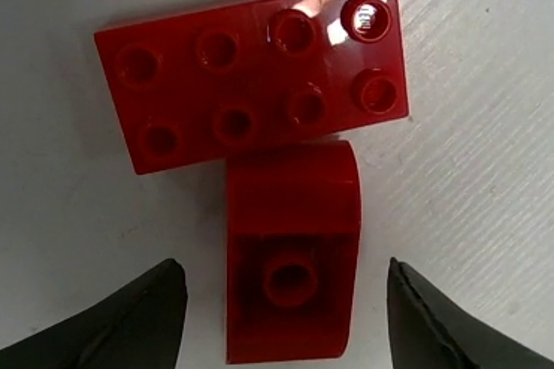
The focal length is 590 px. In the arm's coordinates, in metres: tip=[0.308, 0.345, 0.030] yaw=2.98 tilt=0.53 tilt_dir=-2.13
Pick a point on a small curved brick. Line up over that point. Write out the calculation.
Small curved brick: at (291, 250)
Spot straight below the gripper: (284, 271)
Error right in the image ≈ 0.002 m
Error up in the image ≈ 0.008 m
Image right, in the arm's axes = (cos(yaw), sin(yaw)) = (cos(2.98), sin(2.98)) = (-0.987, 0.161)
Image up, in the arm's axes = (-sin(yaw), cos(yaw)) = (-0.161, -0.987)
Move = error right * image right + error up * image up = 0.002 * (-0.987, 0.161) + 0.008 * (-0.161, -0.987) = (-0.003, -0.008) m
Target = tip + move = (0.308, 0.345) + (-0.003, -0.008) = (0.305, 0.337) m
Length of the move = sqrt((-0.003)^2 + (-0.008)^2) = 0.009 m
Already lined up (within 0.02 m)? 0.009 < 0.02, so yes
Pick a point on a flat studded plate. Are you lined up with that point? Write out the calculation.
Flat studded plate: at (253, 72)
Spot straight below the gripper: (284, 271)
Error right in the image ≈ -0.007 m
Error up in the image ≈ 0.051 m
Image right, in the arm's axes = (cos(yaw), sin(yaw)) = (cos(2.98), sin(2.98)) = (-0.987, 0.161)
Image up, in the arm's axes = (-sin(yaw), cos(yaw)) = (-0.161, -0.987)
Move = error right * image right + error up * image up = -0.007 * (-0.987, 0.161) + 0.051 * (-0.161, -0.987) = (-0.001, -0.051) m
Target = tip + move = (0.308, 0.345) + (-0.001, -0.051) = (0.307, 0.294) m
Length of the move = sqrt((-0.001)^2 + (-0.051)^2) = 0.051 m
Lined up (within 0.02 m)? 0.051 >= 0.02, so no
